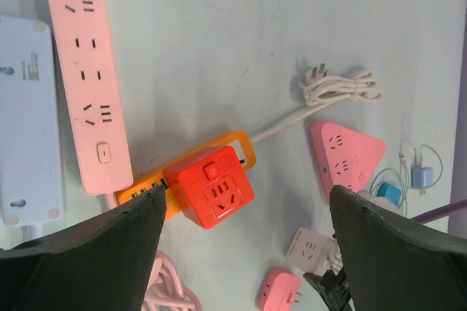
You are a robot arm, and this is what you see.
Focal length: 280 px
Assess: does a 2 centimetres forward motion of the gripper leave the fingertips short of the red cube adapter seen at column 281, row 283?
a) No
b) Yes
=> b
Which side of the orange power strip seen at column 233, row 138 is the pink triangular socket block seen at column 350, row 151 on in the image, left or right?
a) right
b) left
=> a
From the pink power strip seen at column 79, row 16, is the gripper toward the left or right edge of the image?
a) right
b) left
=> a
